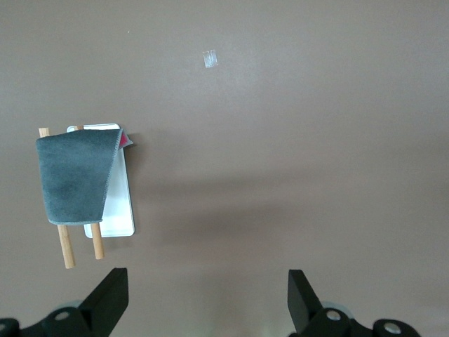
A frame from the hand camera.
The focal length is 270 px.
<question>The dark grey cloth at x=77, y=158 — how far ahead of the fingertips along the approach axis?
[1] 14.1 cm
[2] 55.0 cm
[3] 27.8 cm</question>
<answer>3</answer>
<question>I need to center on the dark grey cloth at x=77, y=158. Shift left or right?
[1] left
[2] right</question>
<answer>1</answer>
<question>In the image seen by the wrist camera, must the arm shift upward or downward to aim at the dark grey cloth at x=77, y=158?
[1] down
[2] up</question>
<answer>2</answer>
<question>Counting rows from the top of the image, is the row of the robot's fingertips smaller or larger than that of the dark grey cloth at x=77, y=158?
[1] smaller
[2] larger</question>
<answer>2</answer>
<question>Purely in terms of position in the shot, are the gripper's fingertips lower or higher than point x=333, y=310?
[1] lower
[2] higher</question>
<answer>2</answer>
